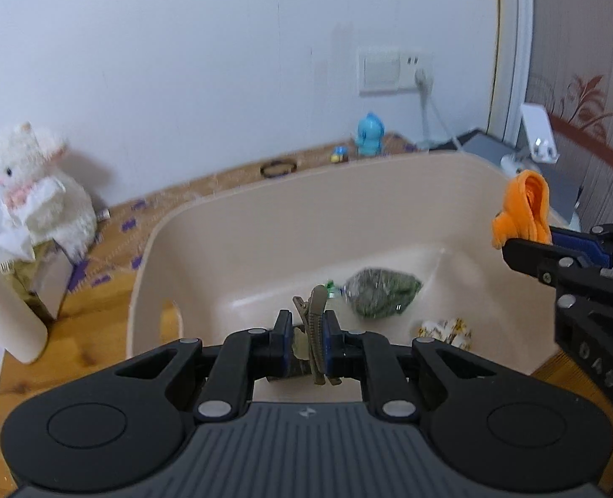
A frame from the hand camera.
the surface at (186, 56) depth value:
38.7cm
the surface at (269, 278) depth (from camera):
30.2cm
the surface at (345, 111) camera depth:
54.6cm
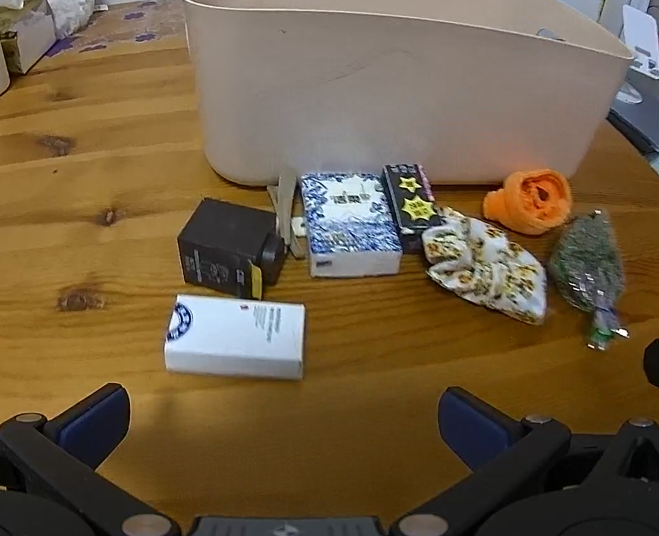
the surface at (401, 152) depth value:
27.0cm
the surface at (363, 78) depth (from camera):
22.7cm
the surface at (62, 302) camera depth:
21.6cm
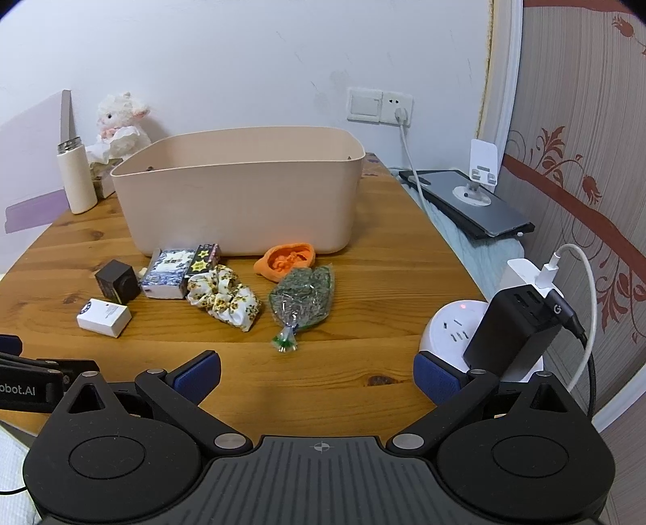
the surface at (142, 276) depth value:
30.3cm
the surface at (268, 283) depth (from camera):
31.4cm
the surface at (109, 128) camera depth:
51.6cm
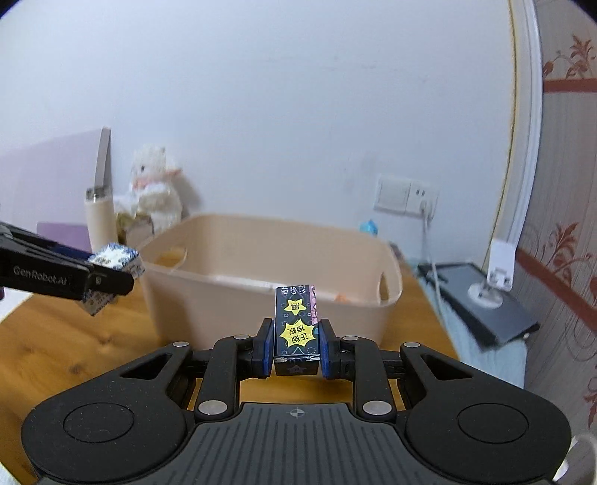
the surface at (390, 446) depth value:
4.4cm
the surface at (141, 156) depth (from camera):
58.2cm
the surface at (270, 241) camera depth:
43.6cm
